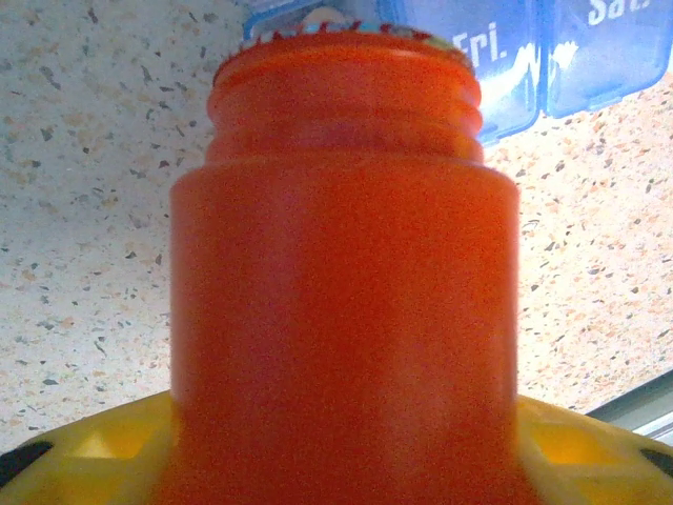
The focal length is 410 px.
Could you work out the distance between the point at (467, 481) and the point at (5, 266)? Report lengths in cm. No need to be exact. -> 13 cm
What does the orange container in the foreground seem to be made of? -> It seems to be made of plastic.
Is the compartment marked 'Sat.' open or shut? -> Shut
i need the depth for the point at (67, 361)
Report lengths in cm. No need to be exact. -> 14 cm
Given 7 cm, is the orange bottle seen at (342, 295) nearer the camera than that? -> yes
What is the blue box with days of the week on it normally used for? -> It is normally used for sorting pills by the day they should be taken.
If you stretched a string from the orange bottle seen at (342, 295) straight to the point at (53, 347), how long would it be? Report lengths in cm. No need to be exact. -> 13 cm
